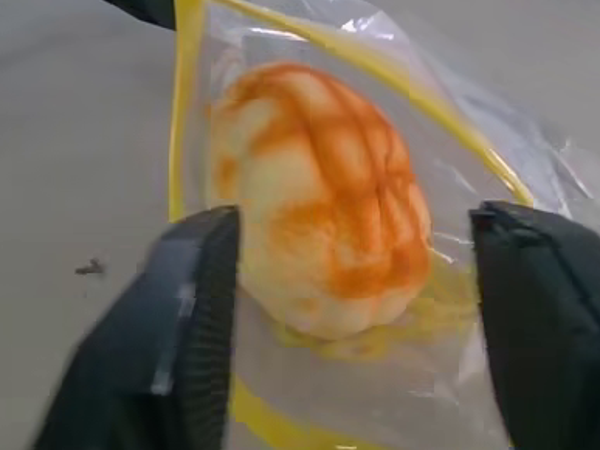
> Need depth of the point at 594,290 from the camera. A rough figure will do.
7 centimeters
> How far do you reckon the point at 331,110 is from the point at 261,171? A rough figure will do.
3 centimeters
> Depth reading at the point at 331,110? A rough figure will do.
17 centimeters
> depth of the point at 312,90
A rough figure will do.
18 centimeters
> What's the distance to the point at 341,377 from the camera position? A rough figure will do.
20 centimeters
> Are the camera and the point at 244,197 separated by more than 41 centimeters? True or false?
False
